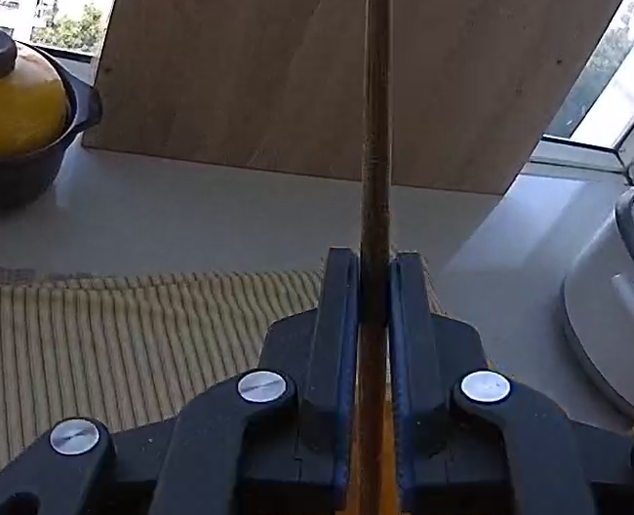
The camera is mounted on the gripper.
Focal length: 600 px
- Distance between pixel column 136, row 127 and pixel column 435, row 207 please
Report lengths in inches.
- roughly 14.3 inches
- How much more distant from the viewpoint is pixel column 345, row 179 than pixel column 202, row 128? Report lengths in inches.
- roughly 4.5 inches
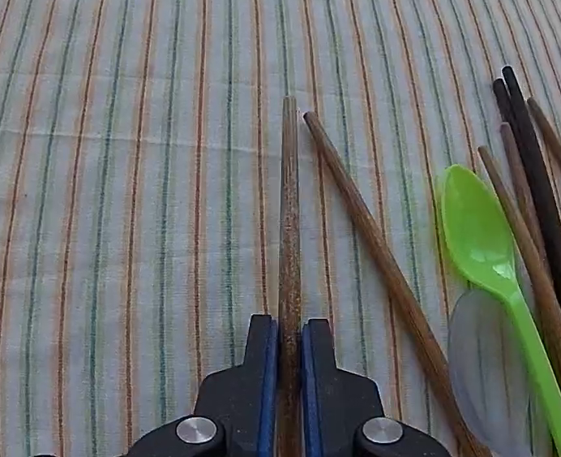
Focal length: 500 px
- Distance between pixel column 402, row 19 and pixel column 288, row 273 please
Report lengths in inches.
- roughly 4.4 inches
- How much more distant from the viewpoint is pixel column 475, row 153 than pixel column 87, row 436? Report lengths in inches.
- roughly 1.9 inches
